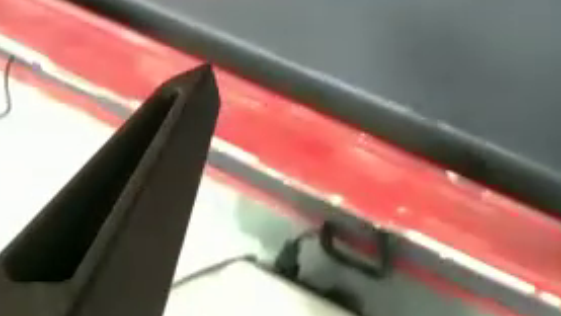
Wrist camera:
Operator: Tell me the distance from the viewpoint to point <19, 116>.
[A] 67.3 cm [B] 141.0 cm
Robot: B
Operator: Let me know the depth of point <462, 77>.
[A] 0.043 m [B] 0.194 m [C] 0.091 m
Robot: B
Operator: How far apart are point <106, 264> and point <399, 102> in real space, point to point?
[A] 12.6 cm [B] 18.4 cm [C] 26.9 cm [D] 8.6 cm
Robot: A
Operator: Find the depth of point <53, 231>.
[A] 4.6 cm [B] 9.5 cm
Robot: B
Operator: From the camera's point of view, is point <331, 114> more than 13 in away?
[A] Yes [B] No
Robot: B
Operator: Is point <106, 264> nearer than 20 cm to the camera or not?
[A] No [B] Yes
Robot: B
